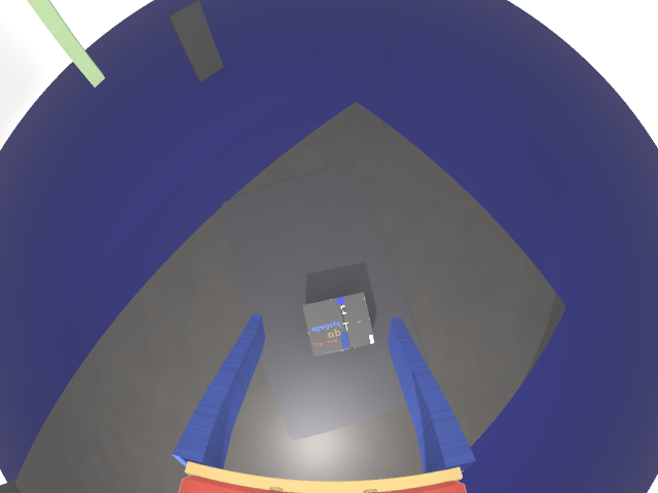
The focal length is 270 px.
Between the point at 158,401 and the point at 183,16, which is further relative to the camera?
the point at 183,16

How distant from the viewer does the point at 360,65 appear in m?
1.399

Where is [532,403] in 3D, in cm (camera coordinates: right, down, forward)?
(100.5, 77.6, 89.7)

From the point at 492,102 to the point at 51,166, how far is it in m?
3.359

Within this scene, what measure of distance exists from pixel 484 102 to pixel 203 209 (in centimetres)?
176.2

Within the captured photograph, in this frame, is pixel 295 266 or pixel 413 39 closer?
pixel 295 266

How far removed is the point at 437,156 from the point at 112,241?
5.780ft

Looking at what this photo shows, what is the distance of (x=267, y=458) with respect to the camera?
0.349 meters

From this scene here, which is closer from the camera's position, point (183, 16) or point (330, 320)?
point (330, 320)

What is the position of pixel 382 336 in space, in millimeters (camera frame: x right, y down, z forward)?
(85, 142, 402)

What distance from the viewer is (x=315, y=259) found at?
43.5 centimetres

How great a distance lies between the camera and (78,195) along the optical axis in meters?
1.198

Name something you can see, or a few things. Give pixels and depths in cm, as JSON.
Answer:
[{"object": "box", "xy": [338, 324], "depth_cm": 35.9}]

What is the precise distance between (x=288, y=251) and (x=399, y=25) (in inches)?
85.57

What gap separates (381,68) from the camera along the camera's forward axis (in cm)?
139.3

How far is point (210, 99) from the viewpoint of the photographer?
4.394 feet

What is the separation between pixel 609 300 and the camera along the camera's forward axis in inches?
39.66

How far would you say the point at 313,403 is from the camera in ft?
1.231
